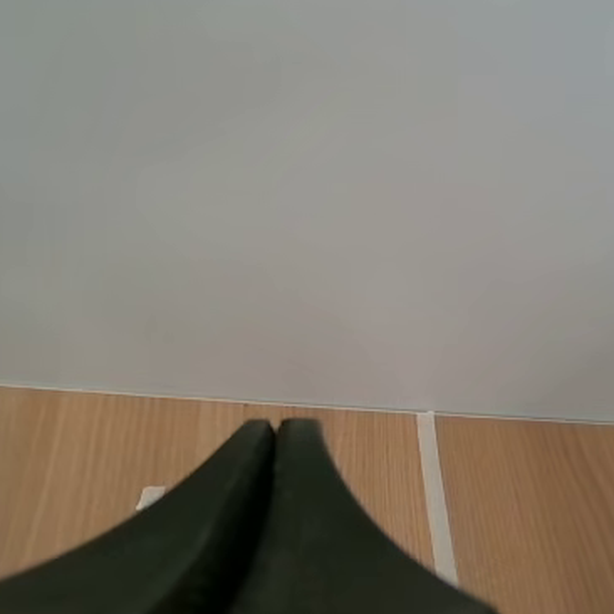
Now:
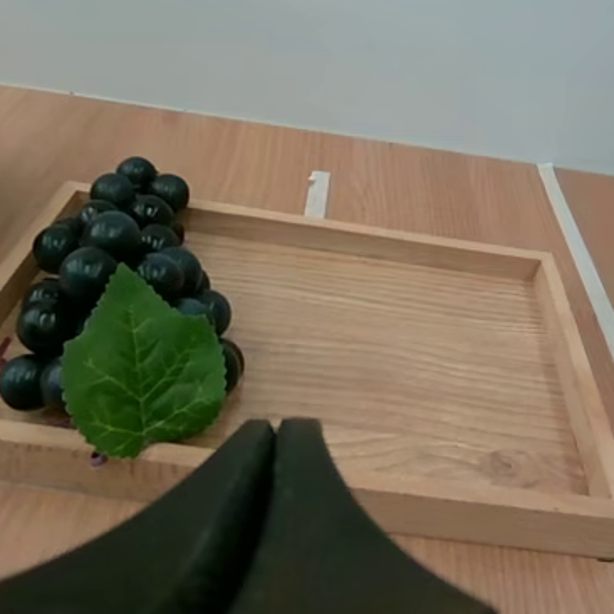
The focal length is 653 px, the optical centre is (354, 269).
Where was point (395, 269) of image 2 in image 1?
out of view
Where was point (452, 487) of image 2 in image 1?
out of view
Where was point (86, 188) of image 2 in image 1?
out of view
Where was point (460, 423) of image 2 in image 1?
out of view
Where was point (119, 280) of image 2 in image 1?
out of view
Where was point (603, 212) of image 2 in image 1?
[482, 495]
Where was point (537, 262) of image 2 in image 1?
out of view
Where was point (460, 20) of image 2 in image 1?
[312, 306]
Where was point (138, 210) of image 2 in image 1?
out of view
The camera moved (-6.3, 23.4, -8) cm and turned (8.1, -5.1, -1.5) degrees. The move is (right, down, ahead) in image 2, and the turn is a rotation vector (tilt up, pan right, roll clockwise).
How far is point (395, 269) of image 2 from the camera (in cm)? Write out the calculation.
Same point in image 1: out of view, so can't triangulate
Estimated depth ≈ 34.5 cm
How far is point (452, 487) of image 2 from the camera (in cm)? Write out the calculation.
Same point in image 1: out of view, so can't triangulate
Estimated depth ≈ 22.6 cm
